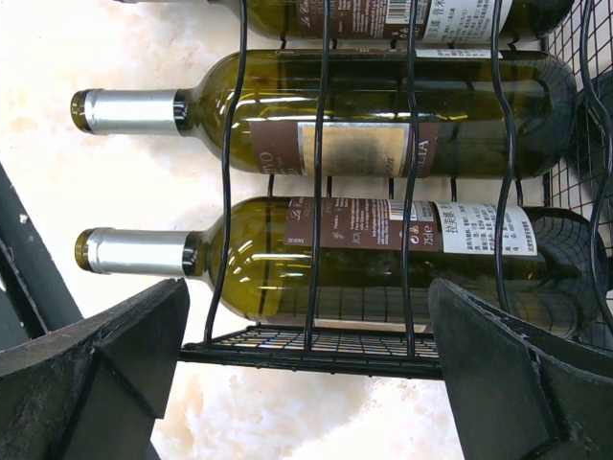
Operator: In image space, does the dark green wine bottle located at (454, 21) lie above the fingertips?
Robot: Yes.
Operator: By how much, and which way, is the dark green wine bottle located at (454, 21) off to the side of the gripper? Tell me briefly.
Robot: Around 3.5 inches right.
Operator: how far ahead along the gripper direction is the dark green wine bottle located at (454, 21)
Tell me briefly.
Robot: 6.9 inches or so.
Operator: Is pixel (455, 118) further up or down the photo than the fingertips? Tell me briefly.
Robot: Pixel (455, 118) is further up in the photo.
